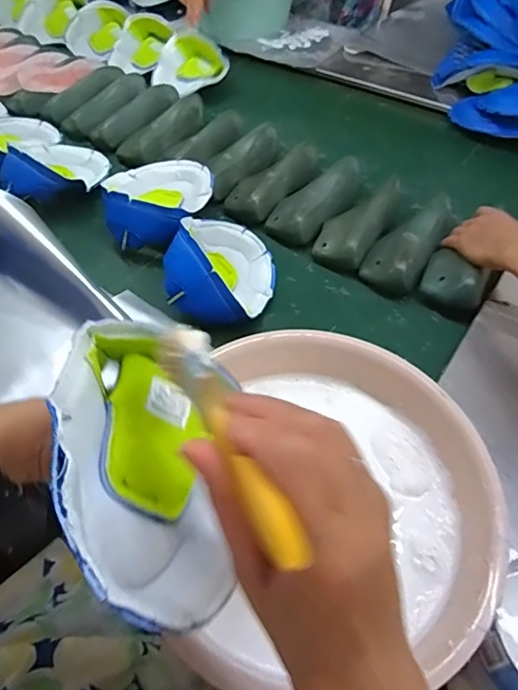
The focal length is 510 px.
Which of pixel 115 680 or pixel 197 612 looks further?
pixel 115 680

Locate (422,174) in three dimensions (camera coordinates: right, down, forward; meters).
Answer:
(0.314, -0.334, 0.977)

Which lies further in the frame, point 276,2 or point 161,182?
point 276,2

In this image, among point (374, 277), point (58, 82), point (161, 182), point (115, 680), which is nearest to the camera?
point (115, 680)

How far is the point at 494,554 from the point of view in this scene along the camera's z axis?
42.4 centimetres

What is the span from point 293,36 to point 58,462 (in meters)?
1.38

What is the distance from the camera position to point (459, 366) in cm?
67.2

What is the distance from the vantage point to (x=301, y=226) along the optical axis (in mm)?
826

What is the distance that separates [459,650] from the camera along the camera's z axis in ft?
1.25

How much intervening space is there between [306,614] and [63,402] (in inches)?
6.34

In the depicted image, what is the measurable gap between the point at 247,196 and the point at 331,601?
74.7cm

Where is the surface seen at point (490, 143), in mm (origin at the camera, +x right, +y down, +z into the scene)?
(469, -414, 1030)

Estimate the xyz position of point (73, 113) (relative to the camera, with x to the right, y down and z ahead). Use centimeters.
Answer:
(-39.3, -49.4, 103.0)

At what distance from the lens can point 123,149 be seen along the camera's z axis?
97.4 cm

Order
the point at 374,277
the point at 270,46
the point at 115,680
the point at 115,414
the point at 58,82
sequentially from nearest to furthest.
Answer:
the point at 115,414, the point at 115,680, the point at 374,277, the point at 58,82, the point at 270,46

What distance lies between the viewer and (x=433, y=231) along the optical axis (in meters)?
0.79

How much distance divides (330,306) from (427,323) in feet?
0.46

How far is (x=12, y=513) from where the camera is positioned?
0.39 metres

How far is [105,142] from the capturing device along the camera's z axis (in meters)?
1.01

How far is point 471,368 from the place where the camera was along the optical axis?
0.67 meters

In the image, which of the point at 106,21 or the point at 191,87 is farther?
the point at 106,21

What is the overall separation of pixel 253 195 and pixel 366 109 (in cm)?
48.7

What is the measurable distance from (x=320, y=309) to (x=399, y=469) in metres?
0.32
